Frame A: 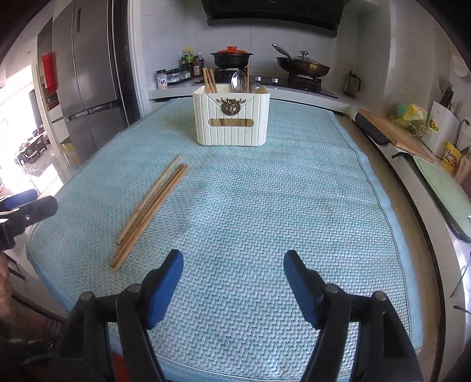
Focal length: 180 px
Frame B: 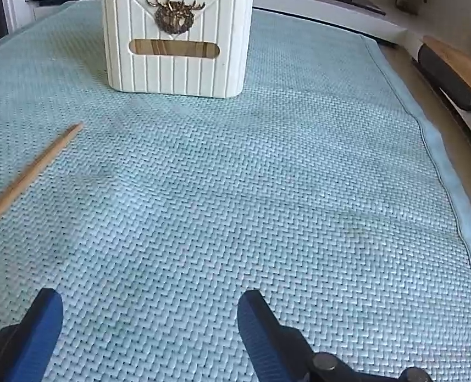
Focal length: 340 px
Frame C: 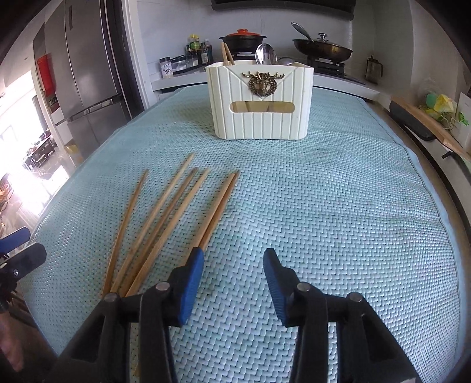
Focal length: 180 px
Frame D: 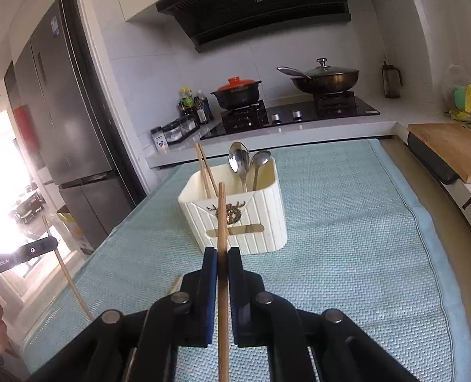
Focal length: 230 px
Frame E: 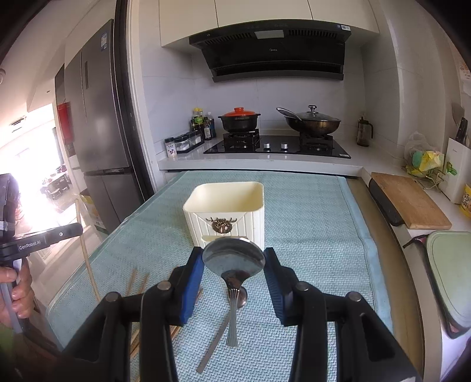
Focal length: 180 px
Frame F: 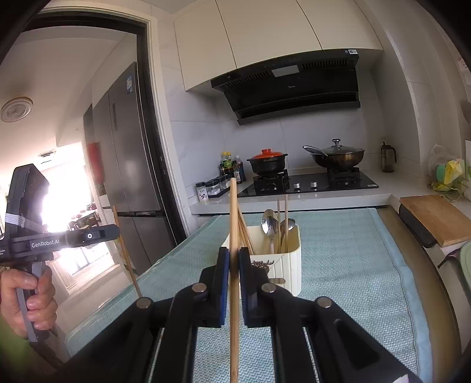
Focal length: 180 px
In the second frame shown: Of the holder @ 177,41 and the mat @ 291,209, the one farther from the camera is the holder.
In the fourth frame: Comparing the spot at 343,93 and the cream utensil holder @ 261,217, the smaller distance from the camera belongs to the cream utensil holder @ 261,217.
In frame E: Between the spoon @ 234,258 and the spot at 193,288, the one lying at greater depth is the spoon @ 234,258.
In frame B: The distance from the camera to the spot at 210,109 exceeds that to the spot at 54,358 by 21.3 cm.
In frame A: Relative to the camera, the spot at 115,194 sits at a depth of 29.0 cm.
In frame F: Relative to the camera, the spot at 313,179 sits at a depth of 98.9 cm.
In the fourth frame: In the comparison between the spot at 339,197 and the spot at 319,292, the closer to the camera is the spot at 319,292.
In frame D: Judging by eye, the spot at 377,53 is 88.2 cm from the camera.
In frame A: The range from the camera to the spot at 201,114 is 34.2 cm.
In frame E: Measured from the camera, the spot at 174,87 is 95.3 cm away.
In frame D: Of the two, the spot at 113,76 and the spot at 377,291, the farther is the spot at 113,76.
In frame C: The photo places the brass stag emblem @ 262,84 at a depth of 20.8 cm.
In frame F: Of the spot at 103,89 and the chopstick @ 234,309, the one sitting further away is the spot at 103,89.
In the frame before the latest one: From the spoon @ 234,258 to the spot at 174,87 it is 121.8 cm.
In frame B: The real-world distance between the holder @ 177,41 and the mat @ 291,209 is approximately 20.7 cm.
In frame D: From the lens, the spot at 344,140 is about 69.2 cm away.
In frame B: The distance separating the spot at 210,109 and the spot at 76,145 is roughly 14.9 cm.
